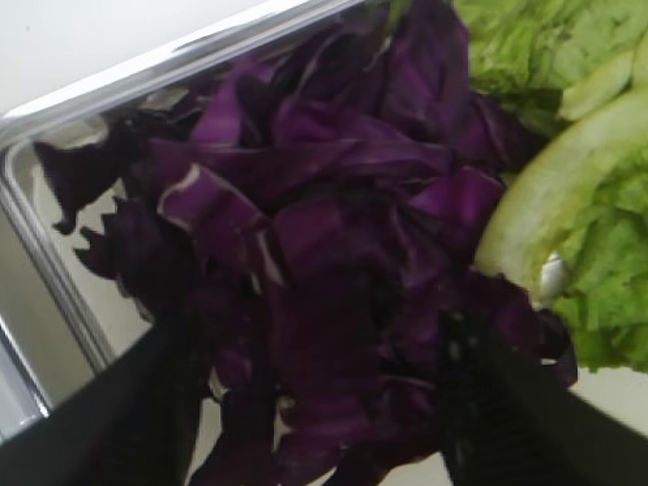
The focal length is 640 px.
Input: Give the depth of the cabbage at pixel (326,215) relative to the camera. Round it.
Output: 14 centimetres
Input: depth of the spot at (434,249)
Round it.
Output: 17 centimetres
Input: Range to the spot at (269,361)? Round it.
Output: 17 centimetres
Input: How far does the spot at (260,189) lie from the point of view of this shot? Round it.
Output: 15 centimetres
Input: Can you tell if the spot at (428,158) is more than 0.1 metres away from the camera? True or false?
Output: true
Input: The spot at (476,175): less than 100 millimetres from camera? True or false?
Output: false
